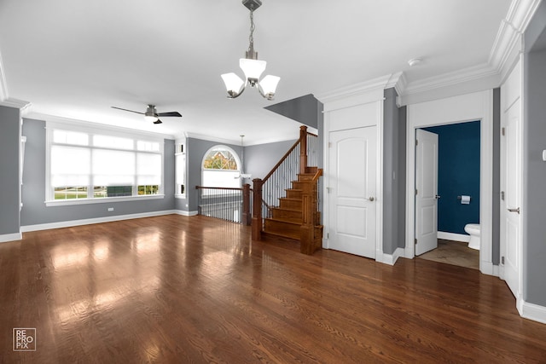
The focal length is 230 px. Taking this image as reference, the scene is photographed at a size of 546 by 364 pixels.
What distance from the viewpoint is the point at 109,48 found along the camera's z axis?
260cm

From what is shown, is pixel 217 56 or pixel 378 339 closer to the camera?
pixel 378 339

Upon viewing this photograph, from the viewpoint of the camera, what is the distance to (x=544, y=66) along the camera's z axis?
1.96m

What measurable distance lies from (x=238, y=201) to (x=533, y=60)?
7481 mm

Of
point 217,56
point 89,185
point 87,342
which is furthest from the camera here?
point 89,185

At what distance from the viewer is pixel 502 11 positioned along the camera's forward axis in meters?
2.00

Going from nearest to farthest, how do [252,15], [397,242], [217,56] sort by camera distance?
[252,15]
[217,56]
[397,242]

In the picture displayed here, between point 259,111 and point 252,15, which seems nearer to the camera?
point 252,15

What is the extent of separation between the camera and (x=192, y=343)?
5.61ft

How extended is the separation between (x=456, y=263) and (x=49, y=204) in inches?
325

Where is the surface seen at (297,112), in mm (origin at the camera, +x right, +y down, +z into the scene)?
(570, -1621, 5445)

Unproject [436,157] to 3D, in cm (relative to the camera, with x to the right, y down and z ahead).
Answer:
(281, -43, 399)

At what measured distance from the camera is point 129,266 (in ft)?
10.5

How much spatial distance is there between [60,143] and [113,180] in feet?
4.60

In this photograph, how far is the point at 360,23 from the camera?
2178 millimetres

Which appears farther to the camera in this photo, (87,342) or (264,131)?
(264,131)

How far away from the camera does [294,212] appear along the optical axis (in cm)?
454

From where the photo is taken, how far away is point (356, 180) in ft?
12.2

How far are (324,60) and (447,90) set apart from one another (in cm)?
189

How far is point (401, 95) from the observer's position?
363 centimetres

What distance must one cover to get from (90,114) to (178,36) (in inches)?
170

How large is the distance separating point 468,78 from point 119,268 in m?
5.30

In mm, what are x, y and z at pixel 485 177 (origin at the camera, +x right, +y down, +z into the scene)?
(2765, -56, 3027)
